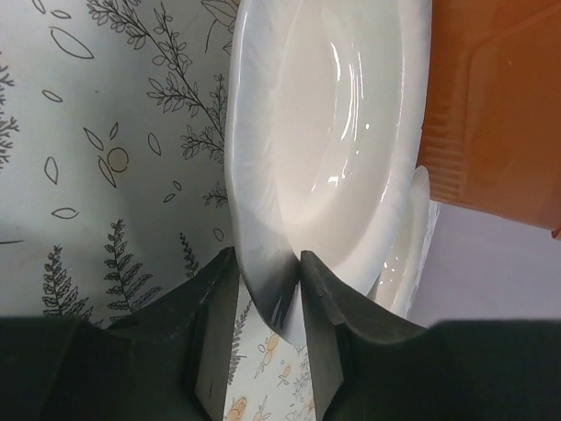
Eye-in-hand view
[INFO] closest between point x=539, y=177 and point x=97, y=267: Point x=97, y=267
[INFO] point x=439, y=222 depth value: 82.2 cm
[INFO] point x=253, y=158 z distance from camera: 10.0 cm
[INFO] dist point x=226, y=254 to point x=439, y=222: 78.5 cm
